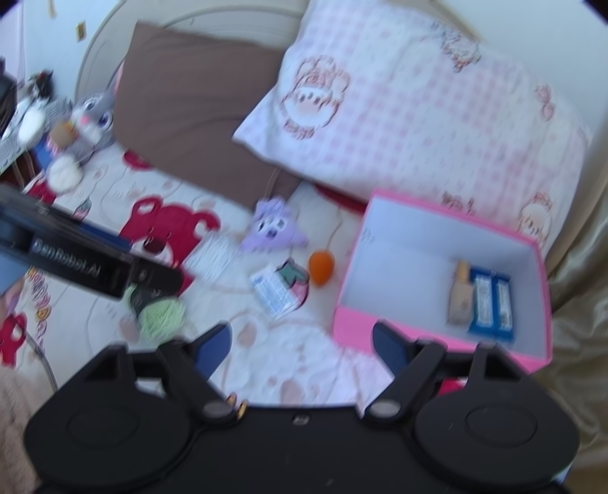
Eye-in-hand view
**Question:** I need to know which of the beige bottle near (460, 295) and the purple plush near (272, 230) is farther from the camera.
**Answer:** In terms of distance to the camera, between the beige bottle near (460, 295) and the purple plush near (272, 230) the larger belongs to the purple plush.

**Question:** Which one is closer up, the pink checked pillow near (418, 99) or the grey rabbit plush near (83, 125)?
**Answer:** Of the pink checked pillow near (418, 99) and the grey rabbit plush near (83, 125), the shallower in depth is the pink checked pillow.

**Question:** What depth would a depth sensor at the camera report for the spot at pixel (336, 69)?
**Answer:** The image puts the spot at pixel (336, 69) at a depth of 38.0 cm.

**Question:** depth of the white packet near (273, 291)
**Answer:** As far as I can tell, the white packet near (273, 291) is 40.8 cm from the camera.

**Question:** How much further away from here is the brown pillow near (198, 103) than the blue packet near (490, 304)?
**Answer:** The distance from the camera to the brown pillow near (198, 103) exceeds that to the blue packet near (490, 304) by 13.8 cm.

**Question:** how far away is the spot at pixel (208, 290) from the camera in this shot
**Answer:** From the lens, the spot at pixel (208, 290) is about 43.4 cm away.

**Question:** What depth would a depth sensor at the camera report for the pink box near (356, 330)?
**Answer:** The distance between the camera and the pink box near (356, 330) comes out to 31.8 cm.

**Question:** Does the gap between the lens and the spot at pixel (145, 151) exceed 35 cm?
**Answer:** yes

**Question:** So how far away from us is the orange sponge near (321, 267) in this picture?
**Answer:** The range from the camera to the orange sponge near (321, 267) is 41.9 cm.

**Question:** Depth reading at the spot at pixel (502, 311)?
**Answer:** From the viewpoint of this photo, the spot at pixel (502, 311) is 35.6 cm away.

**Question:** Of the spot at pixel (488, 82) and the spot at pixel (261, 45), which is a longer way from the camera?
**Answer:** Ranking the spot at pixel (488, 82) and the spot at pixel (261, 45) by depth, the farther comes out as the spot at pixel (261, 45).

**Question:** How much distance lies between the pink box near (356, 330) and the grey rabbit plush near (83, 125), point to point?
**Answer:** The 3D distance between the pink box near (356, 330) and the grey rabbit plush near (83, 125) comes to 91.0 cm.

